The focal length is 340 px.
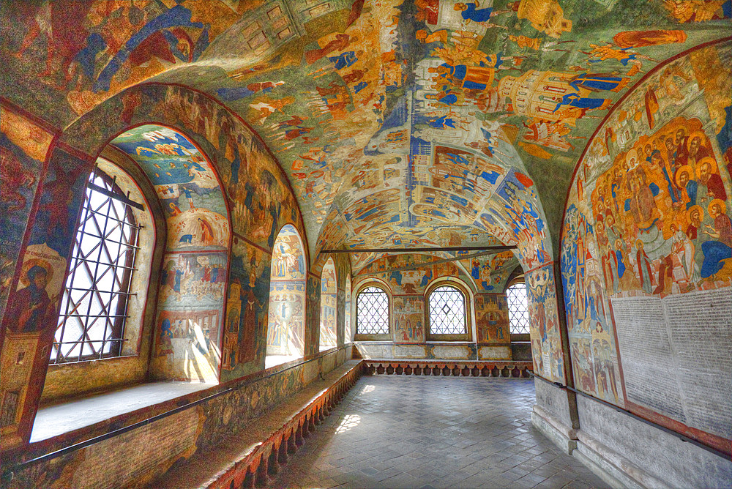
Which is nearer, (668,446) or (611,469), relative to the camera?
(668,446)

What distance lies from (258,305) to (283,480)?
9.38 ft

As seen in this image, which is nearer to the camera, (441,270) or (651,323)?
(651,323)

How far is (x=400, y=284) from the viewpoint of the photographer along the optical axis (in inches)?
717

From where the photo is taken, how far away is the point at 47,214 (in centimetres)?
272

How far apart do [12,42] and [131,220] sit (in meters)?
3.33

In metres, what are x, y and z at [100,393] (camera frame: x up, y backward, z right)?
(-1.85, -4.23, -3.30)

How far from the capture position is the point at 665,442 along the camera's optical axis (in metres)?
4.18

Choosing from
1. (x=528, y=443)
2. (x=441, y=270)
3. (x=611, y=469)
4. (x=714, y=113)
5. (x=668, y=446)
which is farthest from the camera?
(x=441, y=270)

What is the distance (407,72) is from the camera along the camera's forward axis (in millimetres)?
5461

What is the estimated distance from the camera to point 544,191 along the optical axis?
276 inches

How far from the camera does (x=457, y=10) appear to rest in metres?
4.19

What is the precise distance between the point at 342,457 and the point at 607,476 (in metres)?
4.12

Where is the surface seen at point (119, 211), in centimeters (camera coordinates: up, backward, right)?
(47, -489, -354)

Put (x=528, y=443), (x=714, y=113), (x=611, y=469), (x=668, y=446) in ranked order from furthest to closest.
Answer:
1. (x=528, y=443)
2. (x=611, y=469)
3. (x=668, y=446)
4. (x=714, y=113)

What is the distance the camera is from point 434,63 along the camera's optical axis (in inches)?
206

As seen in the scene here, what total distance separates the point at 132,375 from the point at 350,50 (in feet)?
18.1

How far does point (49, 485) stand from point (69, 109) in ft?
9.65

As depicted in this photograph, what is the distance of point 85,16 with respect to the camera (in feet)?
8.12

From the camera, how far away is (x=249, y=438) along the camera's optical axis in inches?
202

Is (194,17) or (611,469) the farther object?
(611,469)

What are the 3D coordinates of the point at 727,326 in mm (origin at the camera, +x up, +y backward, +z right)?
(-810, -3379, 3593)

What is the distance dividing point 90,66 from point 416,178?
774cm
